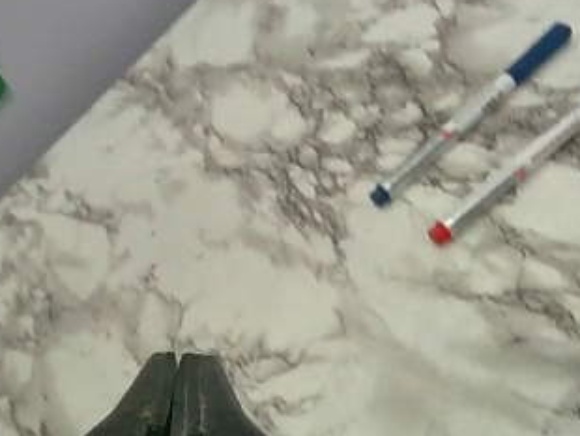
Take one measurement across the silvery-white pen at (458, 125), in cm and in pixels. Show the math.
Physical size ≈ 14.1 cm
Edges: (375, 202), (567, 27)
Size in pixels = sqrt((567 - 375)^2 + (202 - 27)^2) = 260 px
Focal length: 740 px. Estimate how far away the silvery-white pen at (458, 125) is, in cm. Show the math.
Distance from the camera = focal length * physical size / size in pixels = 740 * 14.1 / 260 = 40.1 cm
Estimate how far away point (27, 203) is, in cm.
63.0
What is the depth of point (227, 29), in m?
0.63
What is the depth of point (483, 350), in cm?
31.6
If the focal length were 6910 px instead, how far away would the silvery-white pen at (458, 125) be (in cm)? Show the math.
Distance from the camera = focal length * physical size / size in pixels = 6910 * 14.1 / 260 = 374.7 cm
